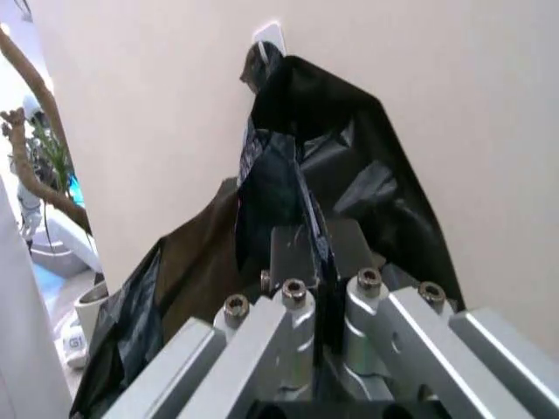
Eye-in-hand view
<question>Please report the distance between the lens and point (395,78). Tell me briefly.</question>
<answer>Close to 40.6 centimetres.</answer>
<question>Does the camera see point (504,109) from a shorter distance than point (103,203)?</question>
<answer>Yes.</answer>
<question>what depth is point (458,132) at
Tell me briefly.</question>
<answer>The depth is 39.0 centimetres.</answer>
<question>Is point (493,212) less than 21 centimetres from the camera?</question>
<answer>No.</answer>
